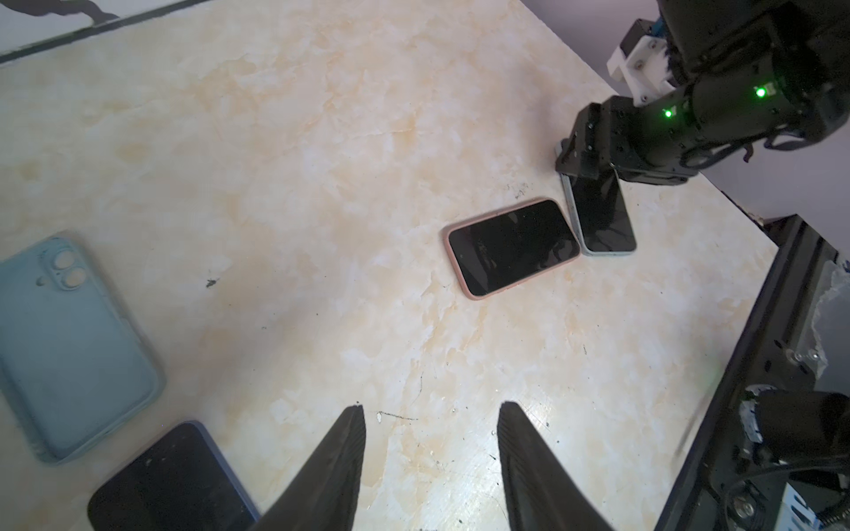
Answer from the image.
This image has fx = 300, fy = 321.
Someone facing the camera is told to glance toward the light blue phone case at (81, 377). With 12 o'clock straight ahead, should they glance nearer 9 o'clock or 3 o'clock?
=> 3 o'clock
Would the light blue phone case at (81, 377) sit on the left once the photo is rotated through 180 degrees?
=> no
